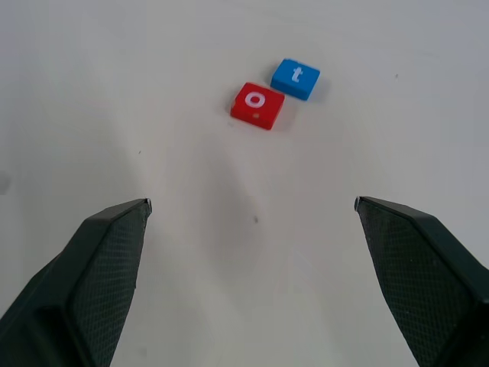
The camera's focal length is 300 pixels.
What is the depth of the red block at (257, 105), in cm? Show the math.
Real size ≈ 3.2 cm
Endpoints: (236, 97), (278, 113)
Apparent size = √((278 - 236)² + (113 - 97)²) = 45 px
Distance from the camera = focal length · real size / apparent size = 300 · 3.2 / 45 = 21.3 cm
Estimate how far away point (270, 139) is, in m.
0.206
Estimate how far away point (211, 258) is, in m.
0.159
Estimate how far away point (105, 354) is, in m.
0.068
